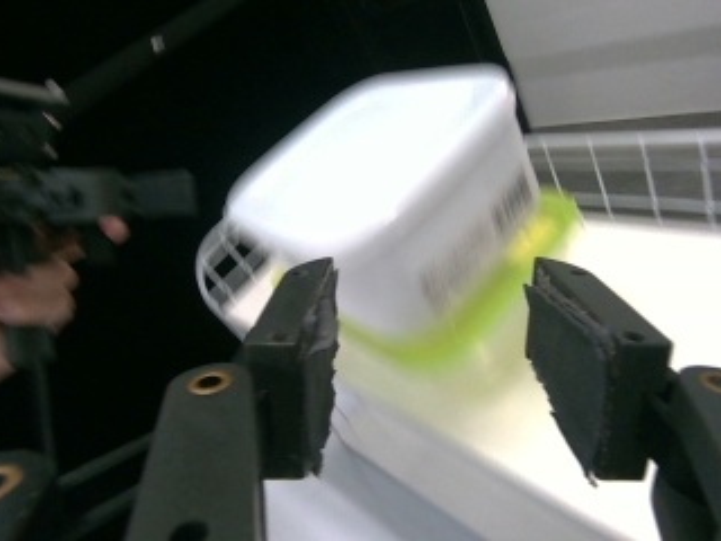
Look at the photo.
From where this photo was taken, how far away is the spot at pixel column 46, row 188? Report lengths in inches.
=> Somewhere near 9.9in.
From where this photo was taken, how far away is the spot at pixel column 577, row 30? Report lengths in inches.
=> Somewhere near 63.3in.
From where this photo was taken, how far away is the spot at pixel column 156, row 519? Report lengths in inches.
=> Somewhere near 2.0in.
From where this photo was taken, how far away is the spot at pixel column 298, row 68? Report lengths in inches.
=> Somewhere near 50.4in.
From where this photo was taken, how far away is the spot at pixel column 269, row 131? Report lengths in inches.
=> Somewhere near 49.4in.
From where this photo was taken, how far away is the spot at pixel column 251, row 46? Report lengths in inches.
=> Somewhere near 46.8in.
